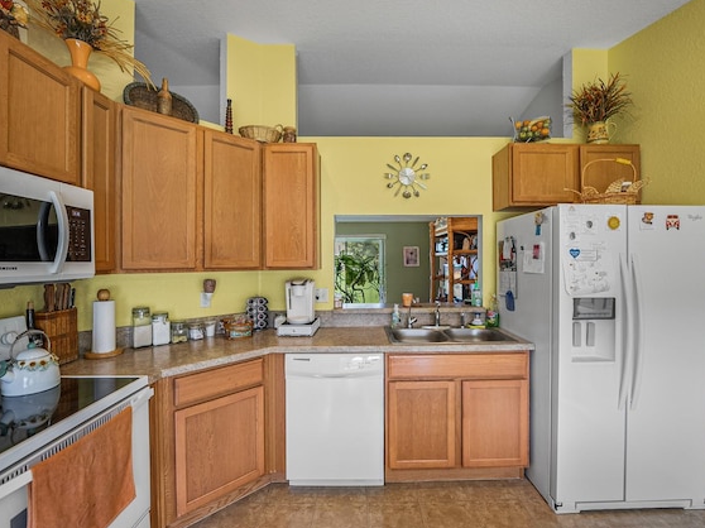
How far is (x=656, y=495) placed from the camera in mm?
1960

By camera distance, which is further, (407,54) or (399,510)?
(407,54)

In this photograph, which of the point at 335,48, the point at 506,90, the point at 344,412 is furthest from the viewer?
the point at 506,90

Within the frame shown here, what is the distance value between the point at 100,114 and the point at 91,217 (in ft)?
1.85

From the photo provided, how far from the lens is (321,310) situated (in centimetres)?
287

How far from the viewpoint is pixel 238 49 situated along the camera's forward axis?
2.67 meters

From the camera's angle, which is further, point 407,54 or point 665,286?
point 407,54

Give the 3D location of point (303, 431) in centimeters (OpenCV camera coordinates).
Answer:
(-30, 102, 220)

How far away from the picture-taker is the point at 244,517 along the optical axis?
199 centimetres

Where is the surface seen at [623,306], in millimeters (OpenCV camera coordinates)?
(1488, 233, 1967)

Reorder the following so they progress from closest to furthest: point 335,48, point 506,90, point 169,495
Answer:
point 169,495 < point 335,48 < point 506,90

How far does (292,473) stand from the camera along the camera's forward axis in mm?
2202

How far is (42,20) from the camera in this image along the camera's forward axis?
1927mm

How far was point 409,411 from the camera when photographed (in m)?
2.23

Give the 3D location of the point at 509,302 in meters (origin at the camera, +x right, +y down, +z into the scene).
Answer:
(1.13, 0.28, 2.58)

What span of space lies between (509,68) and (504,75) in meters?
0.11

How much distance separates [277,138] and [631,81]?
8.43 ft

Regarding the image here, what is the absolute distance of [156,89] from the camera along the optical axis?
2206 mm

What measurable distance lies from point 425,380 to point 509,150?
1732 millimetres

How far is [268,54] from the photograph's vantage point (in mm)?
2754

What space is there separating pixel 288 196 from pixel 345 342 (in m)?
1.06

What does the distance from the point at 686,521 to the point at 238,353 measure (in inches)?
102

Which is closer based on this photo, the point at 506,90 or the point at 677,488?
the point at 677,488
